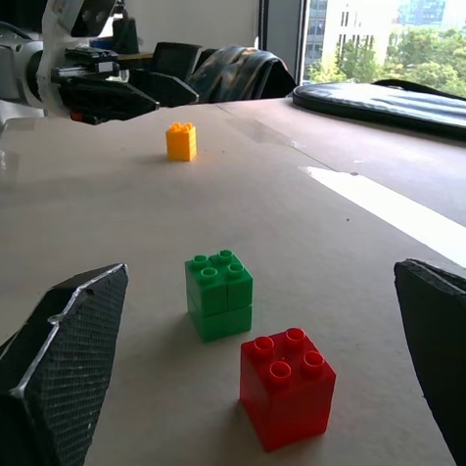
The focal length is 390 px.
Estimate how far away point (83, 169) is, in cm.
46.7
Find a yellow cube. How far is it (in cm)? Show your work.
Position in the image: (181, 141)
Edges: (181, 122), (181, 162)
Size in pixels = 162 − 122 = 40 px
Actual size ≈ 4.8 cm
Depth = focal length × actual size / size in pixels = 390 × 4.8 / 40 = 46.8 cm
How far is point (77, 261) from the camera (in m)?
0.297
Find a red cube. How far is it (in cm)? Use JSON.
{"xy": [285, 386], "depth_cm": 15.3}
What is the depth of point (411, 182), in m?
0.423
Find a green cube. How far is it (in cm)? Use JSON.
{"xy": [218, 293], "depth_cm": 21.1}
